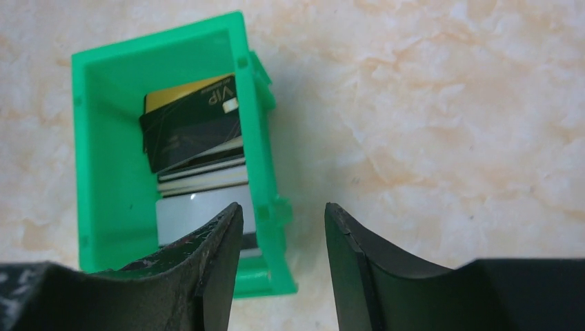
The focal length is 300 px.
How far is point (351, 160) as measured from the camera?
0.236 metres

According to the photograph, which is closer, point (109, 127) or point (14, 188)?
point (109, 127)

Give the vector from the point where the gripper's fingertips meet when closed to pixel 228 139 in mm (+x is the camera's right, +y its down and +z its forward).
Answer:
(-43, -41, 71)

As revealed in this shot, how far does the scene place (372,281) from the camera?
0.218 feet

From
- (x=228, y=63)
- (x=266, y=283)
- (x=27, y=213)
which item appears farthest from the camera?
(x=27, y=213)

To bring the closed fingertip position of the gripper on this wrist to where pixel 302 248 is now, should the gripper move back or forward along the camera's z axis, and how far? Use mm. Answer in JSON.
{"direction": "forward", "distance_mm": 84}

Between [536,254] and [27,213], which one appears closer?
[536,254]

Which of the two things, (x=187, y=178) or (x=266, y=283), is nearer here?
(x=266, y=283)

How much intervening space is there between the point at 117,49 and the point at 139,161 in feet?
0.265

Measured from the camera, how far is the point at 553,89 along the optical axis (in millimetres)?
219

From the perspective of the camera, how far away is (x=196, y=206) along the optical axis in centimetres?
23.5

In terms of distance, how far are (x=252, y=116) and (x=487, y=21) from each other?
0.206 meters

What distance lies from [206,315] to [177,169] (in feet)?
0.569

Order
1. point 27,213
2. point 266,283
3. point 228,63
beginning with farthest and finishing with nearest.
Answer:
point 27,213 → point 228,63 → point 266,283

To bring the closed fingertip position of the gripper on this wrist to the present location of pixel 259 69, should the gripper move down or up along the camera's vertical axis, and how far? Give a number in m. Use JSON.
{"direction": "up", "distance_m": 0.083}

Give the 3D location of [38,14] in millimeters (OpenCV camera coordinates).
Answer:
(-262, -158, 305)

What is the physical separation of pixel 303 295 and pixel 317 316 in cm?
1.8

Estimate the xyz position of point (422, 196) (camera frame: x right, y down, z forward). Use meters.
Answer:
(0.098, 0.022, 0.224)

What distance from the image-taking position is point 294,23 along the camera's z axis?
0.259 m

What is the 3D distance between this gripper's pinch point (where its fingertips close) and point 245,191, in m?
0.087

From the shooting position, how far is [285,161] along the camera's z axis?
244 mm

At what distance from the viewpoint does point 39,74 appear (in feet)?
0.969

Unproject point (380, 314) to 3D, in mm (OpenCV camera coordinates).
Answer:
(18, 31, 62)

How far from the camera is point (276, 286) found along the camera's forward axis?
186 mm

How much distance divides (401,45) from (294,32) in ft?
0.296

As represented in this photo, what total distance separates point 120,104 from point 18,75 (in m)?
0.177

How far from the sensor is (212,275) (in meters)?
0.088
